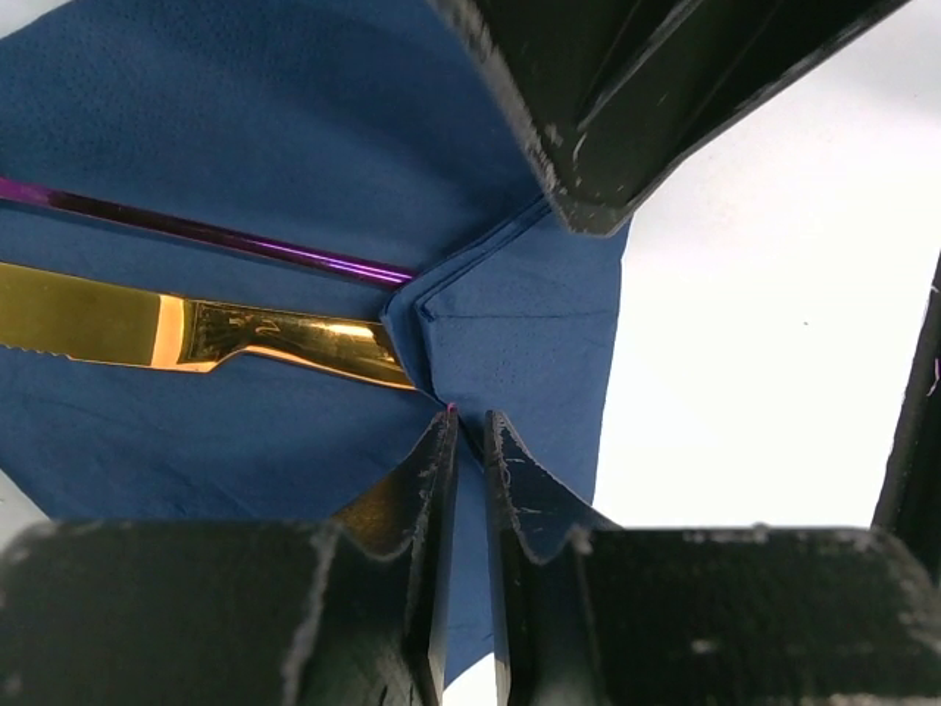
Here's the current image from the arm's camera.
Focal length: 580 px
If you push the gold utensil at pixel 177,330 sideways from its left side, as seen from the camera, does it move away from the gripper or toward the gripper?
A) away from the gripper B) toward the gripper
B)
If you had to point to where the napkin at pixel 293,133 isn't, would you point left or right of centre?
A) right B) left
A)
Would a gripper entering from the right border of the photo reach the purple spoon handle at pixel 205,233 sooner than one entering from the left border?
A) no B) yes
A)
